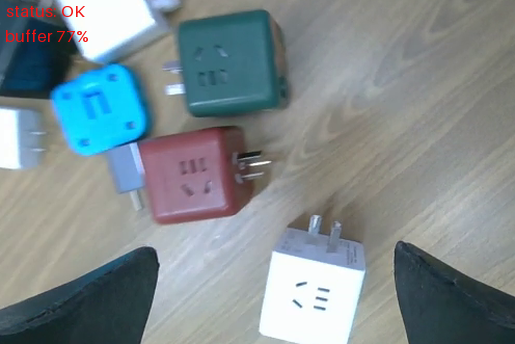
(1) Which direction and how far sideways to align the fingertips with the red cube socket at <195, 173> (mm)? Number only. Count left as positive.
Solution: 53
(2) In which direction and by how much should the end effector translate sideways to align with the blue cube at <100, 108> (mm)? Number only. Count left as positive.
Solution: 133
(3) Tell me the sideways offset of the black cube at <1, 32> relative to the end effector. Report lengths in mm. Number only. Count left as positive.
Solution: 176
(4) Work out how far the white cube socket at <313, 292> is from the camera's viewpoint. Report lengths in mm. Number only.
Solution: 258
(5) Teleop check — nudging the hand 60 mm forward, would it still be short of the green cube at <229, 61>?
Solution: Yes.
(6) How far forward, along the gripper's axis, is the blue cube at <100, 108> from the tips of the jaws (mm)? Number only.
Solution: 166
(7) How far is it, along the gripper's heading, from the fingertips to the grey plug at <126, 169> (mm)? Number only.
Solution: 128
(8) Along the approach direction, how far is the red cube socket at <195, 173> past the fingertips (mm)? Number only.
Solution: 99
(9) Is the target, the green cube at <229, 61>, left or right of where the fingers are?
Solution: left
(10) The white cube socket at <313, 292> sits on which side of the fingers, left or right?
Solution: right
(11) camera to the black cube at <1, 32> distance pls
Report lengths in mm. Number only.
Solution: 257
